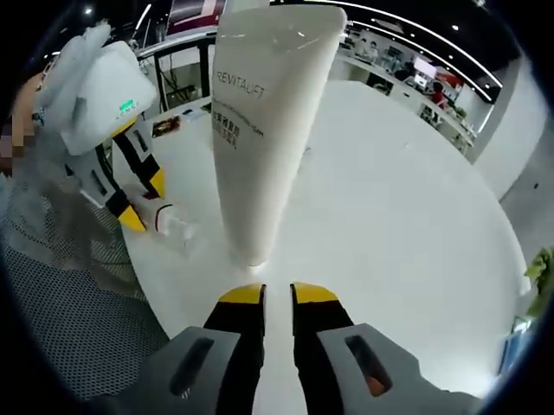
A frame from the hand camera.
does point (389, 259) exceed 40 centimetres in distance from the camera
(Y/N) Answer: N
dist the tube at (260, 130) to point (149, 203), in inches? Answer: 7.1 inches
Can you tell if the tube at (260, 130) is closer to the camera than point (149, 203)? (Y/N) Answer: Y
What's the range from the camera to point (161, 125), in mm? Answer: 303 millimetres
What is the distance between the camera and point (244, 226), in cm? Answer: 9.8 centimetres
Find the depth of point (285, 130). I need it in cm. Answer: 4.8 centimetres
